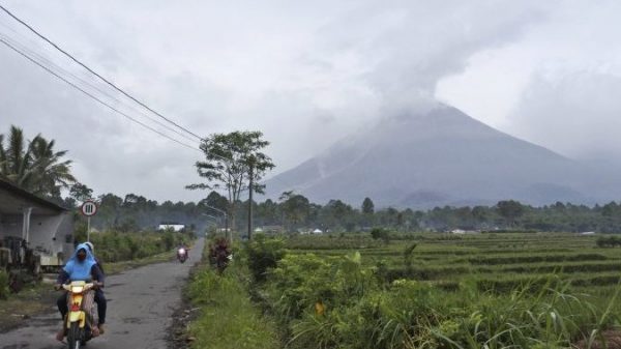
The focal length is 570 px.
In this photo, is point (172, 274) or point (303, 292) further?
point (172, 274)

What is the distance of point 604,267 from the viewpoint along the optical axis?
2923cm

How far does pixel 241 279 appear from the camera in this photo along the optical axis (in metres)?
17.9

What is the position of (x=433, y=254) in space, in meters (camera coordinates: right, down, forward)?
(7.89, 5.13, 36.88)

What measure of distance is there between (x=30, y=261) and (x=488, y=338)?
16.5 m

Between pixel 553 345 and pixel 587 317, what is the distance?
3.27 feet

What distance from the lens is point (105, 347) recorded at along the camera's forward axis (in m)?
8.45

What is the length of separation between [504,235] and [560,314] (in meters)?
79.4

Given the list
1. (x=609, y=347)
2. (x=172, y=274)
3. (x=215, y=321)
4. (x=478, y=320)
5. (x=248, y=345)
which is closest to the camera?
(x=609, y=347)

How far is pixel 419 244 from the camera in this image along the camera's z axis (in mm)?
52562

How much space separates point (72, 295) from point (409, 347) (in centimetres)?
475

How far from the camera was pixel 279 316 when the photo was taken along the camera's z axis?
31.8 feet

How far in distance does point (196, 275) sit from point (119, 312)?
8112 mm

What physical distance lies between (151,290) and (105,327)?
7.31 meters

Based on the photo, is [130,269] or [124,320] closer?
[124,320]

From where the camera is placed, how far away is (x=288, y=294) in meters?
9.36

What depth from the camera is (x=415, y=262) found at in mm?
28344

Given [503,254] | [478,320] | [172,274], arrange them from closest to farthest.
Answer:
[478,320], [172,274], [503,254]

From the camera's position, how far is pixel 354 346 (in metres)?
6.17

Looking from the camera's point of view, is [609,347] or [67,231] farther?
[67,231]

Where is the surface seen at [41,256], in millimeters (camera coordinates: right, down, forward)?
(-9889, 3010, 21109)

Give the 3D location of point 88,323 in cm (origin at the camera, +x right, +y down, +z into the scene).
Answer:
(-306, 206, 791)

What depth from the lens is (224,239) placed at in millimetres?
21359
